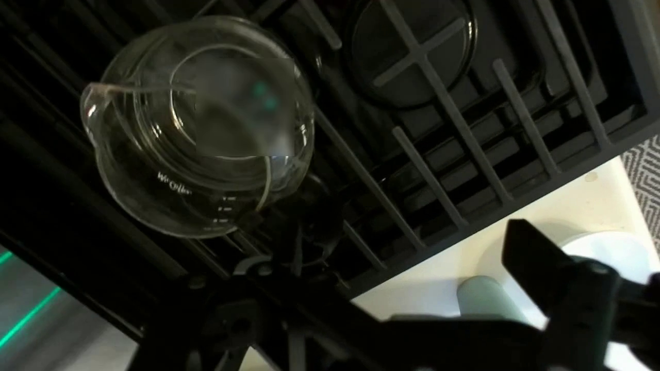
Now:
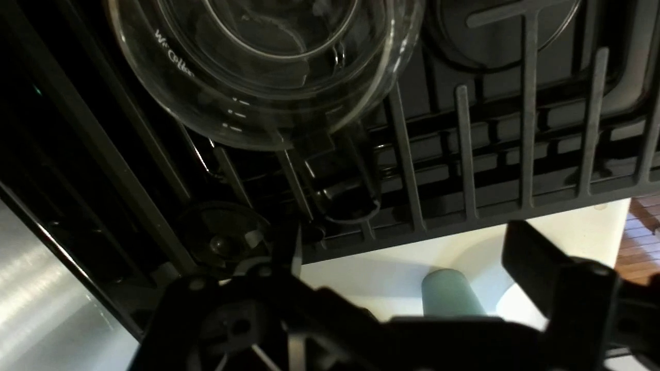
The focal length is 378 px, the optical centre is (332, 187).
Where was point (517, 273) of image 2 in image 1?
on the gripper
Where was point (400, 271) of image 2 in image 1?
[432, 290]
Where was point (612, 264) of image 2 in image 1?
[642, 226]
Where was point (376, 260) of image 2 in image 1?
[405, 286]
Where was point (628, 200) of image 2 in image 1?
[615, 161]
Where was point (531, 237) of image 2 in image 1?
on the gripper
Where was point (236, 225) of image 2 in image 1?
hidden
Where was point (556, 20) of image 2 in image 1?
[456, 50]
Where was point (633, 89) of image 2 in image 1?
[559, 73]
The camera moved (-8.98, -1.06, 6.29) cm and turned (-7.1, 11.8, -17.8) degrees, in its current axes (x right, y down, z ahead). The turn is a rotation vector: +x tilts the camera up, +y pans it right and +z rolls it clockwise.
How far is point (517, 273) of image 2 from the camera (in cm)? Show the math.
In image 1: it moves with the camera, so can't triangulate
Depth by eye: about 14.8 cm
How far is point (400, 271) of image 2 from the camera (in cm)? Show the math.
In image 1: (432, 290)
Lens distortion: small
With the camera's turn undone = (432, 290) rotated by (7.1, -11.8, 17.8) degrees = (324, 252)
Shift in x = 324 - 400 = -76 px
Pixels from centre = 324 - 332 = -8 px
Depth = (focal length * move right - pixels from centre * move ahead) / shift = (378 * (-8.98) - (-8) * 6.29) / (-76) = (-3394.44 - (-50.32)) / (-76) = -3344.12 / (-76) = 44.0 cm
